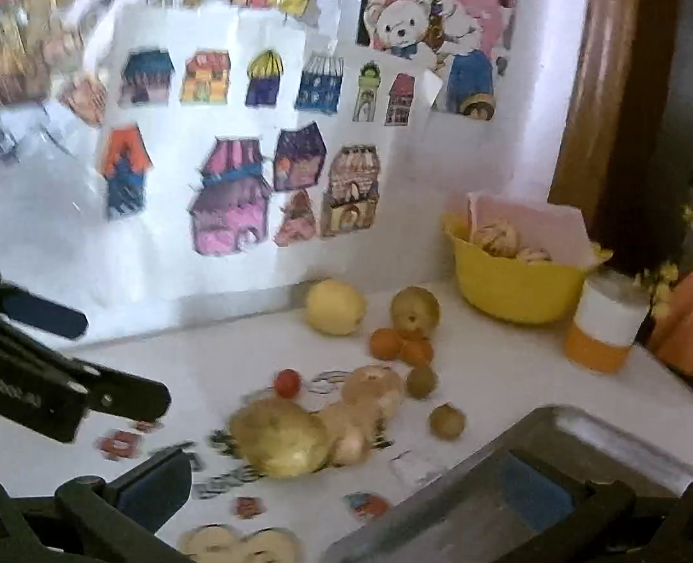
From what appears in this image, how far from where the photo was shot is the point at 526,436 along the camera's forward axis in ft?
1.198

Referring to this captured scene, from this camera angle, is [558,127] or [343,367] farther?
[558,127]

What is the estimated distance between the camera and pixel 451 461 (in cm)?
33.8

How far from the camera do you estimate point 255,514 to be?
0.876ft

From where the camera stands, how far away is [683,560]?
49 mm

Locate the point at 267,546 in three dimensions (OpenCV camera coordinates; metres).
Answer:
(-0.047, 0.154, 0.246)

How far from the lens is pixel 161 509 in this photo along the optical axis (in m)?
0.099

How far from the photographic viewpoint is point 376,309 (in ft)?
1.825

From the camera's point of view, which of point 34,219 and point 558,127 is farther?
point 558,127

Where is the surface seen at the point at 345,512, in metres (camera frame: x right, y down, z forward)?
(-0.001, 0.147, 0.281)

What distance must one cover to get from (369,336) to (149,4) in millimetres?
362

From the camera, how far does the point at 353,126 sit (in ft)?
1.563

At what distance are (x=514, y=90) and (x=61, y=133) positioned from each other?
570 millimetres

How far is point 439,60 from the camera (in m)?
0.517

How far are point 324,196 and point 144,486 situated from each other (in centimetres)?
41.3

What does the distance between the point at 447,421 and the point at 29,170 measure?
0.388 meters

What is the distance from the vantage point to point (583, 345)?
487 millimetres

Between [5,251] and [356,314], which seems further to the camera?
[356,314]

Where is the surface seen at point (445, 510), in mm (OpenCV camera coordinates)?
(67, 152, 289)

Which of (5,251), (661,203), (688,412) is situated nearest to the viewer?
(5,251)

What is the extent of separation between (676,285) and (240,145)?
0.749 m

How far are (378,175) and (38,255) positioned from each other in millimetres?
359

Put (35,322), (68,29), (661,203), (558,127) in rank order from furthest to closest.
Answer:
(661,203), (558,127), (68,29), (35,322)
